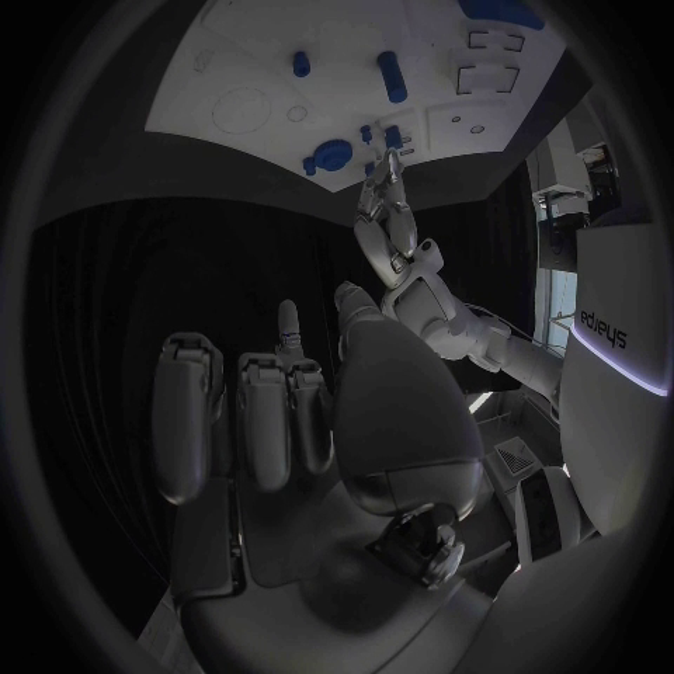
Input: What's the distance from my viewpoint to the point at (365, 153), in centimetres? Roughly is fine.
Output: 27 centimetres
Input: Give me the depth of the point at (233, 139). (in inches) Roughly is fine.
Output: 6 inches
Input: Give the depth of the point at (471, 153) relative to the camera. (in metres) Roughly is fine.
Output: 0.24 metres
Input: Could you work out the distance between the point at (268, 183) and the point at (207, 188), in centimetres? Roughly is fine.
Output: 12 centimetres
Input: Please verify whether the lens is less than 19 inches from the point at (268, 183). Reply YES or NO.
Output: YES
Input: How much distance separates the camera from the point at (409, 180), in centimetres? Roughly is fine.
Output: 40 centimetres
